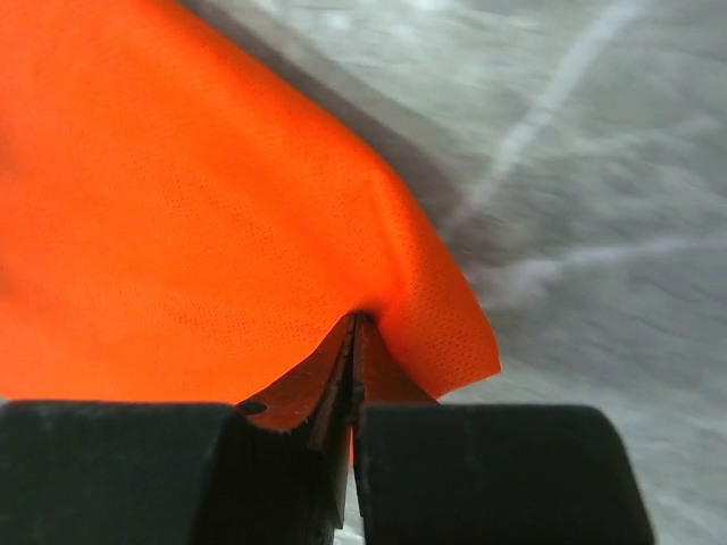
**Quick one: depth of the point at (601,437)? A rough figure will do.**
Depth: 3 cm.

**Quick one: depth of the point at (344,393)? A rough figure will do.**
Depth: 8 cm.

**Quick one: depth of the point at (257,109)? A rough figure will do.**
Depth: 12 cm.

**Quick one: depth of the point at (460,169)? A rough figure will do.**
Depth: 12 cm.

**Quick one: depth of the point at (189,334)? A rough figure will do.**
Depth: 16 cm.

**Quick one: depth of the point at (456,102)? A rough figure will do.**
Depth: 11 cm.

